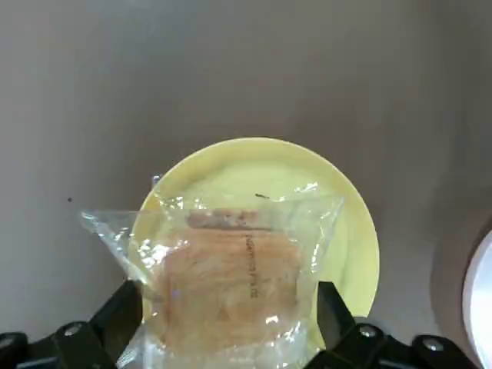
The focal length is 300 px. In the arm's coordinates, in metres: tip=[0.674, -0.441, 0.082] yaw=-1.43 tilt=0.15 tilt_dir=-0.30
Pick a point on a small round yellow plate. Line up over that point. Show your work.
Small round yellow plate: at (355, 250)
Spot straight below the gripper: (231, 285)
Offset right in the image ≈ 0.096 m
Offset up in the image ≈ 0.003 m
Image right, in the arm's axes = (cos(yaw), sin(yaw)) = (cos(-1.43), sin(-1.43)) = (0.140, -0.990)
Image up, in the arm's axes = (-sin(yaw), cos(yaw)) = (0.990, 0.140)
Move = offset right * image right + offset up * image up = 0.096 * (0.140, -0.990) + 0.003 * (0.990, 0.140) = (0.016, -0.095) m
Target = tip + move = (0.674, -0.441) + (0.016, -0.095) = (0.690, -0.536) m
Distance to move = sqrt(0.016^2 + (-0.095)^2) = 0.096 m
Already lined up (within 0.02 m)? 0.096 >= 0.02, so no
